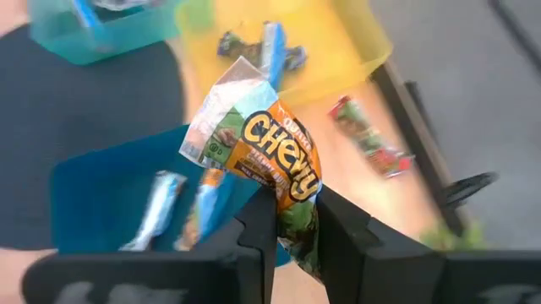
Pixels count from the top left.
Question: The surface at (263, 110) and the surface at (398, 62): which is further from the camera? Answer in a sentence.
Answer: Depth comparison of the surface at (263, 110) and the surface at (398, 62): the farther is the surface at (398, 62).

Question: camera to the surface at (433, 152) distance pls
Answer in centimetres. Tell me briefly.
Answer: The surface at (433, 152) is at a depth of 37.1 centimeters.

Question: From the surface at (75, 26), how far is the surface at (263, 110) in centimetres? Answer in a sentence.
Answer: The vector from the surface at (75, 26) to the surface at (263, 110) has a length of 52.3 centimeters.

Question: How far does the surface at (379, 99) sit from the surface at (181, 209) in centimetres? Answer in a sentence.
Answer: In the real scene, the surface at (181, 209) and the surface at (379, 99) are separated by 32.6 centimeters, point to point.

